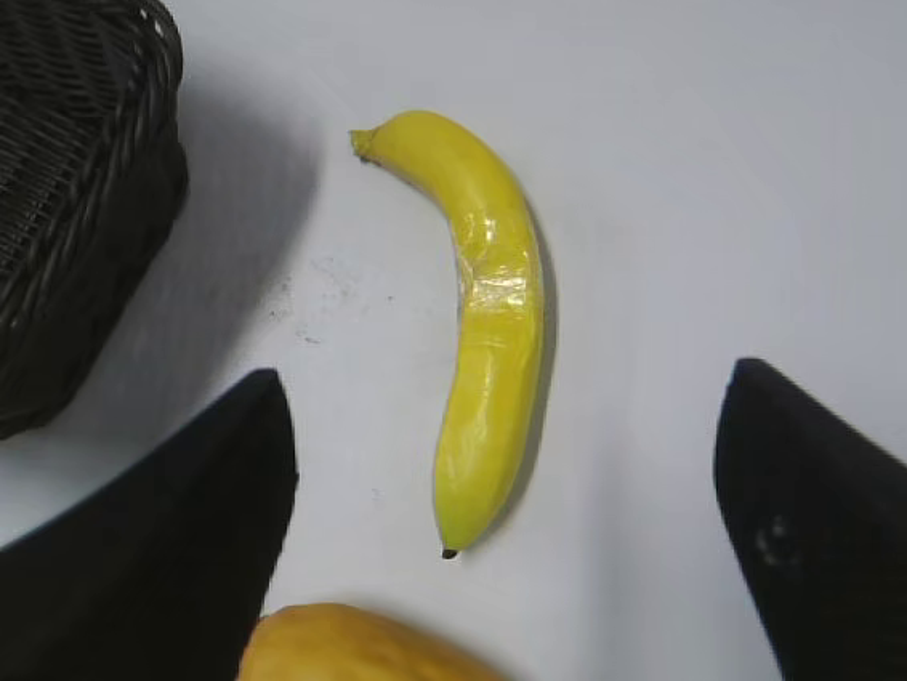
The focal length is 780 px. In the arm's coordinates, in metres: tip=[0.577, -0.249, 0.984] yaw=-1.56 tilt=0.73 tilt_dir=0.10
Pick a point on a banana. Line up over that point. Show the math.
Banana: pixel (486, 321)
Going straight down, the gripper lands at: (539, 480)
Offset right in the image ≈ -0.018 m
Offset up in the image ≈ 0.057 m
Image right, in the arm's axes = (cos(yaw), sin(yaw)) = (cos(-1.56), sin(-1.56)) = (0.011, -1.000)
Image up, in the arm's axes = (-sin(yaw), cos(yaw)) = (1.000, 0.011)
Move = offset right × image right + offset up × image up = -0.018 × (0.011, -1.000) + 0.057 × (1.000, 0.011) = (0.057, 0.019) m
Goal = tip + move = (0.577, -0.249) + (0.057, 0.019) = (0.634, -0.230) m
Distance to move = √(0.057² + 0.019²) = 0.060 m
Lined up already (within 0.02 m)? 0.060 ≥ 0.02, so no
